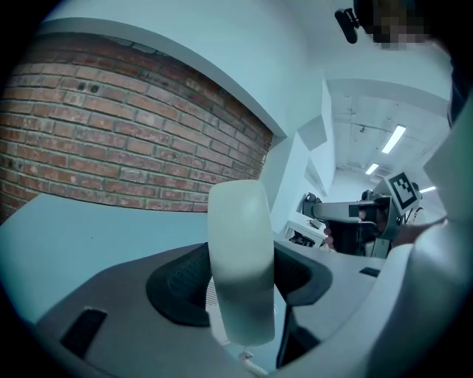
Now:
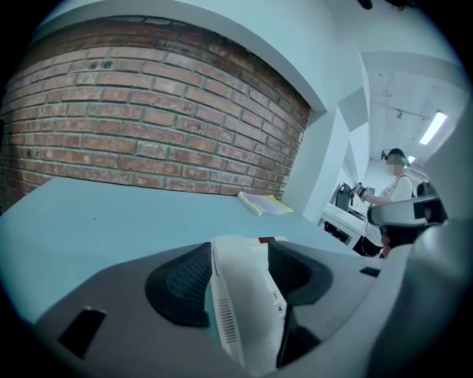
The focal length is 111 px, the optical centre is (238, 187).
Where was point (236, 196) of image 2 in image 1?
[207, 212]
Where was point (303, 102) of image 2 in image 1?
[266, 129]
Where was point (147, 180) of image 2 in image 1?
[129, 201]
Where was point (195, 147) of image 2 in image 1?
[171, 173]
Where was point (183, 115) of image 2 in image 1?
[161, 146]
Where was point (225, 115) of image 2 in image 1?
[197, 145]
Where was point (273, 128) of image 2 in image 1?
[239, 153]
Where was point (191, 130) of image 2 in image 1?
[168, 158]
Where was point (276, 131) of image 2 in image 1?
[241, 156]
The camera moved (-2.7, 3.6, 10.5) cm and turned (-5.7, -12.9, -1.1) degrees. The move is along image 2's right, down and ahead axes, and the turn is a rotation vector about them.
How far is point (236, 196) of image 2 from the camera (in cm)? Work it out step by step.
Match in image 1: (207, 212)
Lens distortion: small
Corrected for the turn = (207, 212) rotated by (5.7, 12.9, 1.1) degrees = (233, 200)
Parallax in y = 200 - 196 = 4 px, too small to triangulate
Depth ≈ 57.7 cm
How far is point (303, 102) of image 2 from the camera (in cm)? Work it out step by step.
Match in image 1: (266, 129)
Lens distortion: too large to triangulate
Depth ≈ 54.8 cm
